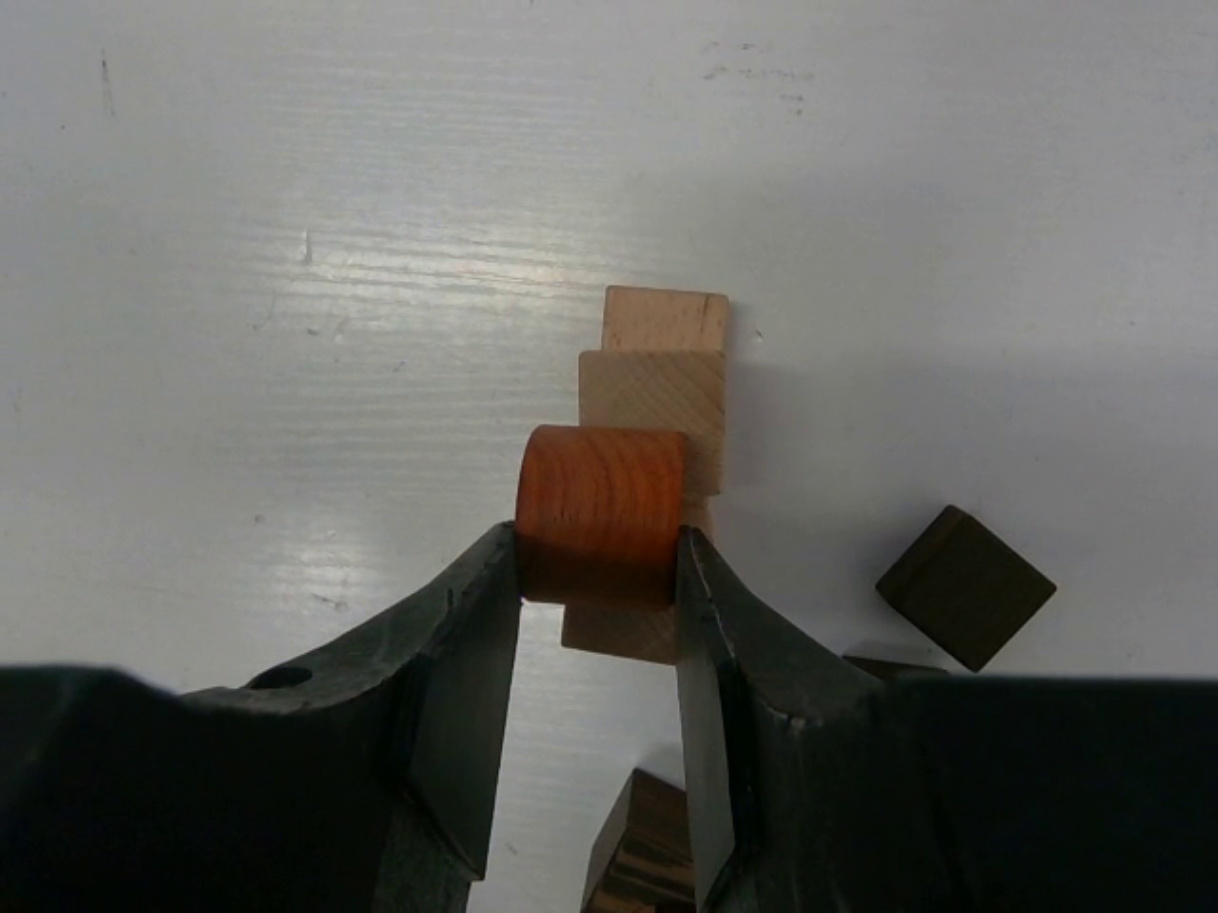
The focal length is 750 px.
Suppose the picture is spun 180°: on which side of the rounded reddish-brown wooden block at (598,495) does the dark brown wooden cube at (962,584) land, right or left?
left
Rotating the picture 90 degrees counterclockwise, which would sit farther right, the light tan stepped wooden block at (657,390) or the dark brown wooden cube at (962,584)?
the dark brown wooden cube
Counting sideways only, which of the dark brown wooden cube at (962,584) or the rounded reddish-brown wooden block at (598,495) sits farther from the right side of the frame?
the rounded reddish-brown wooden block
